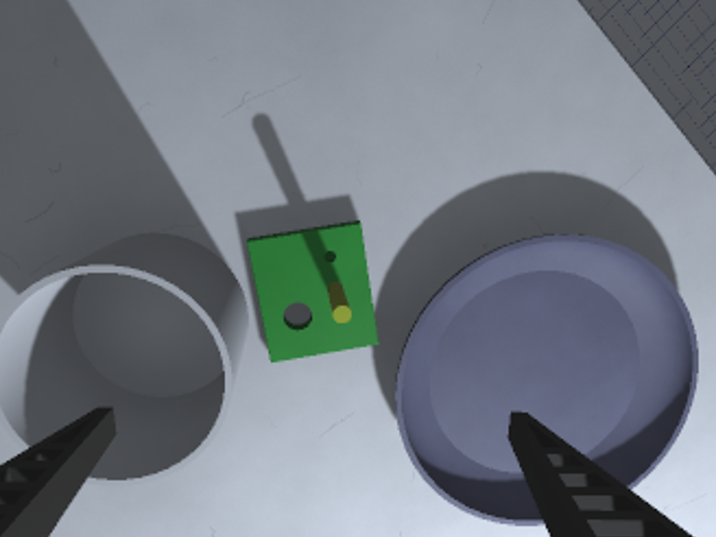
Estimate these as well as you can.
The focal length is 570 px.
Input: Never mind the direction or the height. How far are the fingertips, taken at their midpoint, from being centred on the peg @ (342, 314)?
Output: roughly 0.016m
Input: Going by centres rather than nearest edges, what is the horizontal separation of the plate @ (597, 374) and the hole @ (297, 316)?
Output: roughly 0.140m
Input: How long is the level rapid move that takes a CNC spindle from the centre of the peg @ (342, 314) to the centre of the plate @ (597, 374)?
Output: roughly 0.127m
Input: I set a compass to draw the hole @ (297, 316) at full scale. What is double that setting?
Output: roughly 0.015m
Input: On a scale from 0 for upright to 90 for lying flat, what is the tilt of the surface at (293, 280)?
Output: roughly 90 deg
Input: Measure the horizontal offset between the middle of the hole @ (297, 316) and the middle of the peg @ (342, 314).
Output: roughly 0.024m
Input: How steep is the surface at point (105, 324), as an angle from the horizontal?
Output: roughly 0 deg
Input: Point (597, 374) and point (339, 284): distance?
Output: roughly 0.160m
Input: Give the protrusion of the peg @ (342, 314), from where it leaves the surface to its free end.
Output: roughly 0.045m
